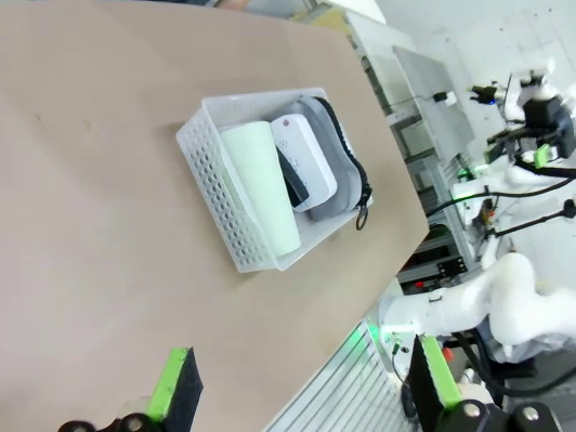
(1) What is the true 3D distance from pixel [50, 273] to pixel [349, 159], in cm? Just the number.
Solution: 42.9
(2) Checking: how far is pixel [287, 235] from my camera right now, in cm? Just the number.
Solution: 48.9
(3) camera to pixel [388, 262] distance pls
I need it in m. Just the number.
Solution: 0.790
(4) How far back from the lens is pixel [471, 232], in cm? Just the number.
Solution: 179.0
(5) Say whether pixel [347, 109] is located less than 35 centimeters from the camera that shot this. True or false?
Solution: False.
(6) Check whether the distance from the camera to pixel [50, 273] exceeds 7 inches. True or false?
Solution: True.
